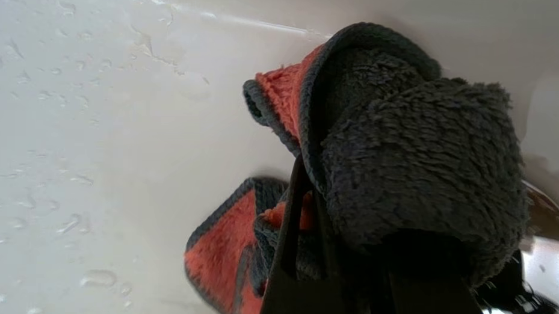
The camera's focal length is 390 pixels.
Question: Could you estimate how far the spot at pixel <260, 151> is from the camera?
Answer: Roughly 163 mm

Question: Work out how far the spot at pixel <83, 231> is from the spot at pixel <69, 186>.
Answer: Roughly 22 mm

Question: In the actual world, the spot at pixel <111, 139> is how far from the spot at pixel <91, 193>?
Answer: Roughly 28 mm

Question: I need to know if the spot at pixel <132, 136> is closer than 310 mm to the camera. Write 1 for yes and 0 for no.
Answer: 1

Question: How far does the spot at pixel <129, 207> sit from the spot at pixel <132, 136>?
Answer: Roughly 32 mm

Question: Report the depth value at the spot at pixel <91, 193>.
Answer: Roughly 182 mm

Question: What's the depth to the spot at pixel <69, 186>?
Answer: Roughly 185 mm

